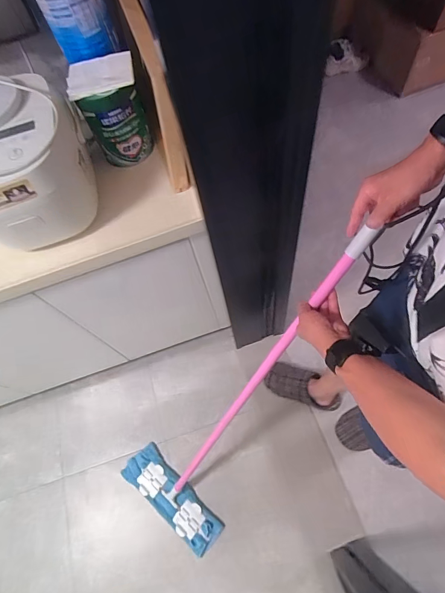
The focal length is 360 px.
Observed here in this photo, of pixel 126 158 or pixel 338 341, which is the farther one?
pixel 126 158

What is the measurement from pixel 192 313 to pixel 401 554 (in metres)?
0.971

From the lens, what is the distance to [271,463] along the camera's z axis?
129.2 cm

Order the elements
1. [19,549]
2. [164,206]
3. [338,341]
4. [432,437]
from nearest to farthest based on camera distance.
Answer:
[432,437] → [338,341] → [164,206] → [19,549]

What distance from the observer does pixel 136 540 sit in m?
1.240

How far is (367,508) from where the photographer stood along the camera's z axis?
3.928 feet

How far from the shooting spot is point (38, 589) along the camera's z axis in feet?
4.060

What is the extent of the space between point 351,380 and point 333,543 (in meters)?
0.944

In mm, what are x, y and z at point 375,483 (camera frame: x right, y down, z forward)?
(486, 592, 1223)

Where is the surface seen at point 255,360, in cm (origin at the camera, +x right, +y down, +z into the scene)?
(12.5, 24.6, 142.9)

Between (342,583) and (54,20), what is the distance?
5.131 feet

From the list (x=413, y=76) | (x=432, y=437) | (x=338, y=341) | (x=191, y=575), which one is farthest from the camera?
(x=413, y=76)

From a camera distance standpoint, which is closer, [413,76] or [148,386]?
[148,386]

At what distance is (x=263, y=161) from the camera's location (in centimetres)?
84.9

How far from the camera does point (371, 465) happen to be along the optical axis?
1.245 metres

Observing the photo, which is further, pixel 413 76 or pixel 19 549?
pixel 413 76

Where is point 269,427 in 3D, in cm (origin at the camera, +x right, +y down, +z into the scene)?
(16.5, 46.1, 132.9)

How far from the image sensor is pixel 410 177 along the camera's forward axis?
48.1cm

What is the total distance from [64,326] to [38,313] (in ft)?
0.385

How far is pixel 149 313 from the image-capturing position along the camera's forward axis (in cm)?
126.9

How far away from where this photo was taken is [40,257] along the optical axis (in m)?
0.740

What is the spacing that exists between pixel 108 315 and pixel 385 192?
96.1 cm

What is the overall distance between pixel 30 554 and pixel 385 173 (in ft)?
5.257
